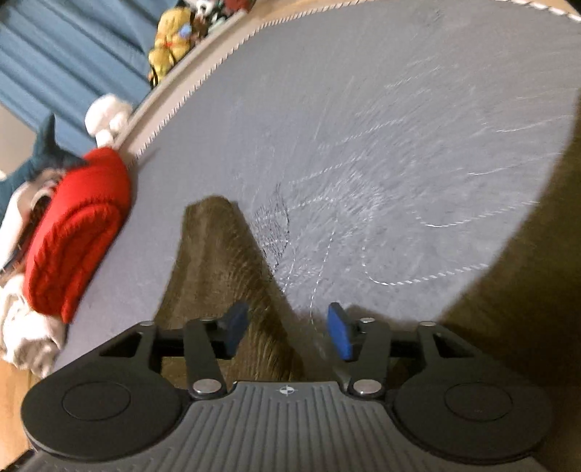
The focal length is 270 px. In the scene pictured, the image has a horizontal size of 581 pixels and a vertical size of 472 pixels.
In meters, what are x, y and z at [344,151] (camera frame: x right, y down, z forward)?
(0.056, -0.096, 0.267)

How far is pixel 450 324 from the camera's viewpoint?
0.138 metres

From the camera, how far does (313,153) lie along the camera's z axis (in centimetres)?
29.6

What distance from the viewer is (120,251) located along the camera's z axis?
0.638 metres

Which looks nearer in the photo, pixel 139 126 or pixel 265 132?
pixel 265 132

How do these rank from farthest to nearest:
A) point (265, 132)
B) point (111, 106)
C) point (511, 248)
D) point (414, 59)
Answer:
point (111, 106)
point (265, 132)
point (414, 59)
point (511, 248)

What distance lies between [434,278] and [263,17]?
54.95 inches

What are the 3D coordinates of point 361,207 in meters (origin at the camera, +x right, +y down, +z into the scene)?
(0.059, -0.031, 0.222)

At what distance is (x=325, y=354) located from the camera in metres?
0.169

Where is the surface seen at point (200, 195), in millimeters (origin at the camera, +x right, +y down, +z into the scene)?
(-149, -84, 439)

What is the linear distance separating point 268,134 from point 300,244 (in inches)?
8.58

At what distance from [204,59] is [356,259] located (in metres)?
1.291

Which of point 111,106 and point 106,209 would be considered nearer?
point 106,209

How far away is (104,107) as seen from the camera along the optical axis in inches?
39.28

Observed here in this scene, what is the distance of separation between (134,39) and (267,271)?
6.578ft

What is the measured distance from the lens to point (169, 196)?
0.552 m

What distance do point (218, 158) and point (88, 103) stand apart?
5.825 ft

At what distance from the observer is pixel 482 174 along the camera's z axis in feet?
0.533

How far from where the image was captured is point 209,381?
5.9 centimetres

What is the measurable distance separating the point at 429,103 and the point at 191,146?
553 mm

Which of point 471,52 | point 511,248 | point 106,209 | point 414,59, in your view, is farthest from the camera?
point 106,209

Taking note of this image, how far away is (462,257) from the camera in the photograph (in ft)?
0.499
